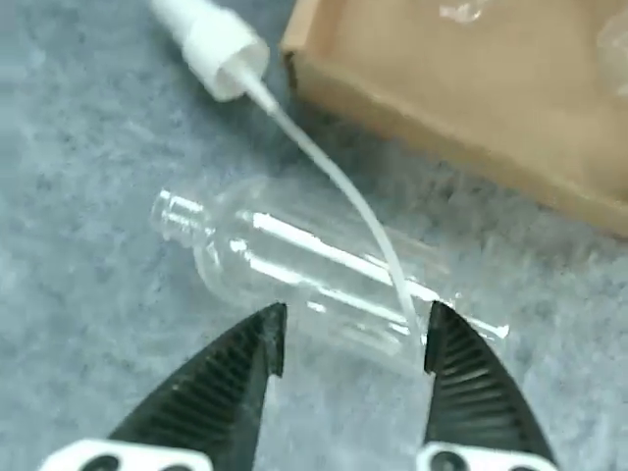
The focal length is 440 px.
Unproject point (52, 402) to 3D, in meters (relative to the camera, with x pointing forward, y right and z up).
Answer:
(0.148, -0.091, -0.056)

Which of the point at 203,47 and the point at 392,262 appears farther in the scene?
the point at 392,262

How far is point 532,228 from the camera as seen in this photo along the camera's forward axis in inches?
5.51

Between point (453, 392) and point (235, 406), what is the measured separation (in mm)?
45

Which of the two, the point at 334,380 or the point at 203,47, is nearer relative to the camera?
the point at 203,47

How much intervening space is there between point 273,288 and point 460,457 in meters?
0.08

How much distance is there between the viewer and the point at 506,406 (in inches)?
3.51

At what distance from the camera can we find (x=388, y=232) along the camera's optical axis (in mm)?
141

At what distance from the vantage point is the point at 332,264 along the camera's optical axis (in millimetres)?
141

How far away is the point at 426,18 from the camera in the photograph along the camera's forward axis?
13.3cm

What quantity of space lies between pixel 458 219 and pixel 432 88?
0.04 meters

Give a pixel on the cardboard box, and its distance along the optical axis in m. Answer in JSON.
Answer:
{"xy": [471, 69], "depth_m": 0.134}

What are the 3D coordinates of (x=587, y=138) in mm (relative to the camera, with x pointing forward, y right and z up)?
(136, 81, 30)

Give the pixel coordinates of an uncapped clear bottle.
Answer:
(314,270)

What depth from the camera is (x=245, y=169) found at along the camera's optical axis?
0.14 meters

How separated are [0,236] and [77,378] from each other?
0.05m

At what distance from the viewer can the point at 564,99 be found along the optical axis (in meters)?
0.14

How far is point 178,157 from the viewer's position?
0.453 ft
